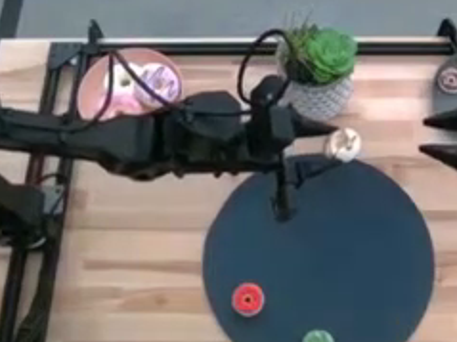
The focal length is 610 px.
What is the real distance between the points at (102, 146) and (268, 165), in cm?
20.1
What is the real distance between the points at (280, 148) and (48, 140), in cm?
26.2
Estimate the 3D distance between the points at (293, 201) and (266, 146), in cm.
7.6
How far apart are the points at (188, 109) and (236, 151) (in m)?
0.098
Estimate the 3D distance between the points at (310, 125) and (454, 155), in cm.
18.6
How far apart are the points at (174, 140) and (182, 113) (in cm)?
5.4
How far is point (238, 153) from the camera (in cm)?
74.1
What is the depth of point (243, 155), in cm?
74.2
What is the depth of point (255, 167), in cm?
76.3
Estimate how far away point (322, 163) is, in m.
0.779
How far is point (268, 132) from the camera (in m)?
0.709
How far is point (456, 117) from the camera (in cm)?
79.9
